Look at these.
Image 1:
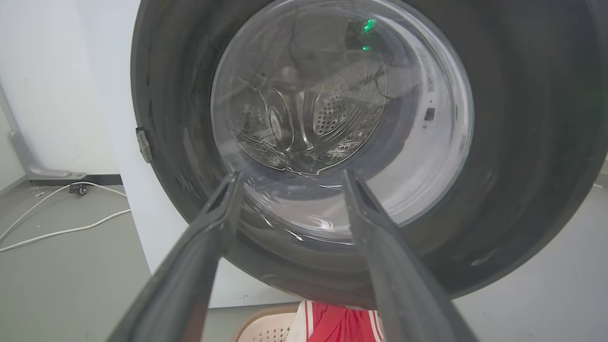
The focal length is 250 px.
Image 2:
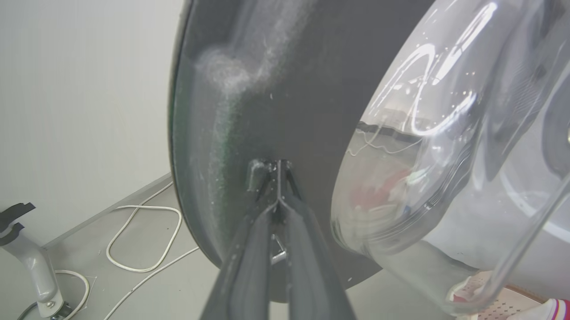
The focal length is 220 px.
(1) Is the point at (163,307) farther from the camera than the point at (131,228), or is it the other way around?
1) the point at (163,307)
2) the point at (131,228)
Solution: 2
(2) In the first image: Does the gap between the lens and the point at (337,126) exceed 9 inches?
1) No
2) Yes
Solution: 2
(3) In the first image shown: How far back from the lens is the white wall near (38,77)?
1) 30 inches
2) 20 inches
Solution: 1
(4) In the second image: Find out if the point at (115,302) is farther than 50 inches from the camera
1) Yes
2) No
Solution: 2
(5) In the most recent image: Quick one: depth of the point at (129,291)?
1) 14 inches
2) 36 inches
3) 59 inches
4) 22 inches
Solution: 4
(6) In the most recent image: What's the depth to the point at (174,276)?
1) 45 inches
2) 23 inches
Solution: 2
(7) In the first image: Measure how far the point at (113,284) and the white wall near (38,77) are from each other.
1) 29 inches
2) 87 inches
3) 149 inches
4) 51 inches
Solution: 1
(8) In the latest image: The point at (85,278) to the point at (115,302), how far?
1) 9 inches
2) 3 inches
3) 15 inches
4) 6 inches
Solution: 4
